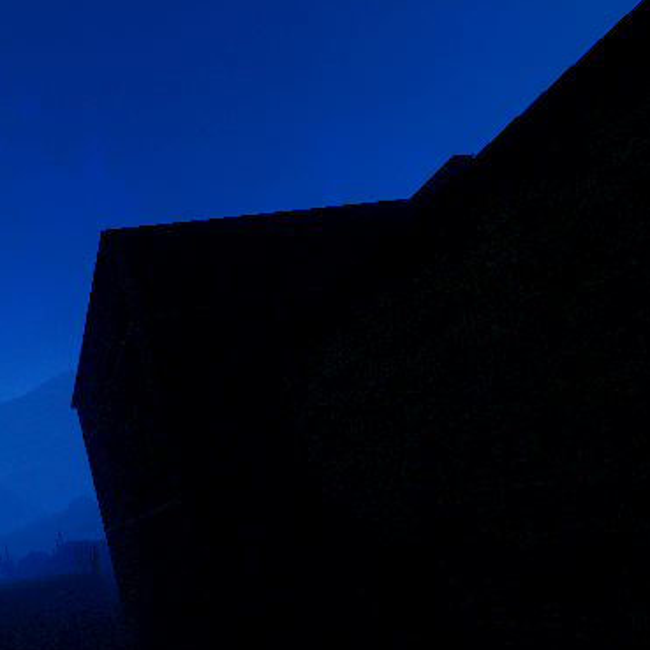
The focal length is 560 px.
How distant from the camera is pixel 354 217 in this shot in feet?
51.6

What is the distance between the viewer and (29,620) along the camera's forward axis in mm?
32356

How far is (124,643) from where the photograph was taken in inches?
962

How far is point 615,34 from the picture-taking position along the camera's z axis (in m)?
4.77

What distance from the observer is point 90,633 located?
95.9 ft

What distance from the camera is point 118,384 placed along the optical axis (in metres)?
15.0

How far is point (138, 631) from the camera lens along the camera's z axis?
20356mm

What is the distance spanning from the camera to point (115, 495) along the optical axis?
18954mm
